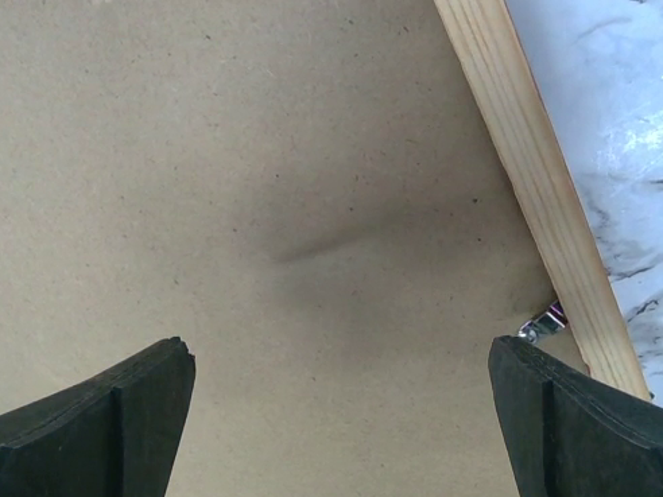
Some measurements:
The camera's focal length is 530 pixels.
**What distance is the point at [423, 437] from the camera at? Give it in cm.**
about 20.2 centimeters

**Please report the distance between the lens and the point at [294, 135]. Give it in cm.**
about 16.6 centimeters

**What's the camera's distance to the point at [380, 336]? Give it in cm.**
about 18.8 centimeters

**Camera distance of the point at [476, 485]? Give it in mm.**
about 208 millimeters

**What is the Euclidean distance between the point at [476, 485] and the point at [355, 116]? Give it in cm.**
about 15.4 centimeters

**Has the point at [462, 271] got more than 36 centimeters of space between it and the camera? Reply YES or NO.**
NO

